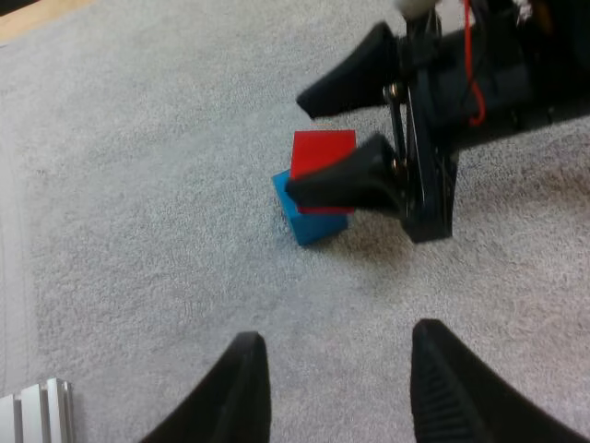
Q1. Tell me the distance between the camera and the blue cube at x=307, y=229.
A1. 14.7 inches

